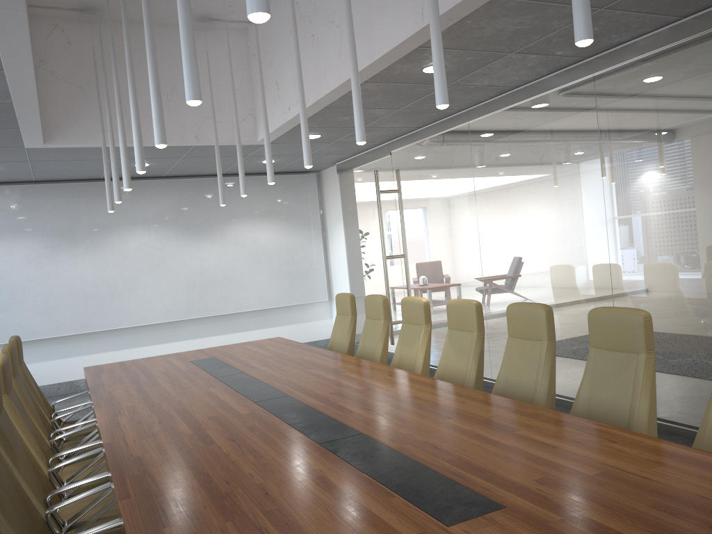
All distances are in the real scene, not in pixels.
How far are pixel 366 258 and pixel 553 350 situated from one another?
649 cm

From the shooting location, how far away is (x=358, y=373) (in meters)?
5.05

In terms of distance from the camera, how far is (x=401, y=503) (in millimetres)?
2438

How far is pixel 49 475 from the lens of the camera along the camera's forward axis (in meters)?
4.03

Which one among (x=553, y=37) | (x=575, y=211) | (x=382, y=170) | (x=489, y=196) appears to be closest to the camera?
(x=553, y=37)

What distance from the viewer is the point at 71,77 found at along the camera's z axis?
24.2 feet

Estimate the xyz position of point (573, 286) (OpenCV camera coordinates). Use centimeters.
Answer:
(225, 21, 638)

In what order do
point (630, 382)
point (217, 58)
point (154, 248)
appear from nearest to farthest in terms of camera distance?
1. point (630, 382)
2. point (217, 58)
3. point (154, 248)

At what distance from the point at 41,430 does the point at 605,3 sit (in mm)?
5427

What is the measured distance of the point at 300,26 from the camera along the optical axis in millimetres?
6616

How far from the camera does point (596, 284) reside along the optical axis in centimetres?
610

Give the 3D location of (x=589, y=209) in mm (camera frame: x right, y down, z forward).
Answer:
(2304, -566, 6089)

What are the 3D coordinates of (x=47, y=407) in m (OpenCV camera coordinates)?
(-3.05, 1.39, 6.11)

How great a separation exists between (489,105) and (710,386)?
385cm

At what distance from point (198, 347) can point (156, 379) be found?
18.3ft

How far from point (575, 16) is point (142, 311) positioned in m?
9.44

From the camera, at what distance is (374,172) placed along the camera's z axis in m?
9.62

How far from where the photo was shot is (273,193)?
11.6 metres

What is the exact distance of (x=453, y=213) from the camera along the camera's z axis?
8157mm

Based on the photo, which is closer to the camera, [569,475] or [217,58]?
[569,475]

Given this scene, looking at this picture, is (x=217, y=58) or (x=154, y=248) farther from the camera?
(x=154, y=248)

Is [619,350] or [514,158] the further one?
[514,158]

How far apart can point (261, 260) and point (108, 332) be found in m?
2.92
